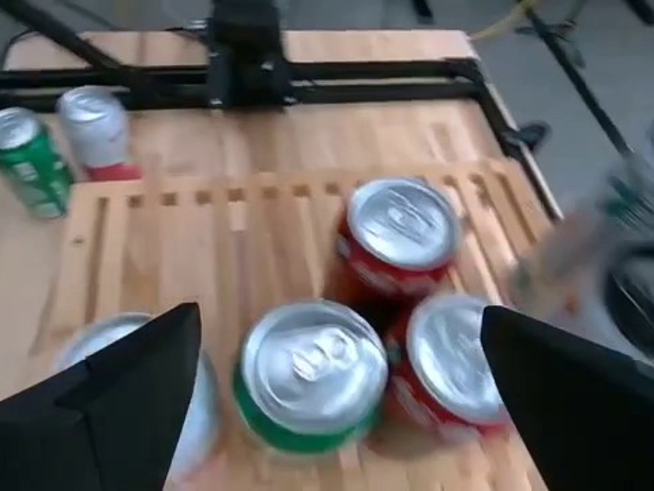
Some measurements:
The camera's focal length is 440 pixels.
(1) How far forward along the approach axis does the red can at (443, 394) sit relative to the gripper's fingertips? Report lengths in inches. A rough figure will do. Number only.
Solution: 2
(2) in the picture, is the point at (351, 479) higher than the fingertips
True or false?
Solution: False
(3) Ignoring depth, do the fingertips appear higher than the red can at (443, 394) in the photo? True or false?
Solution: True
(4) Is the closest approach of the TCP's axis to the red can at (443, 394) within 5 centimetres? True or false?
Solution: False
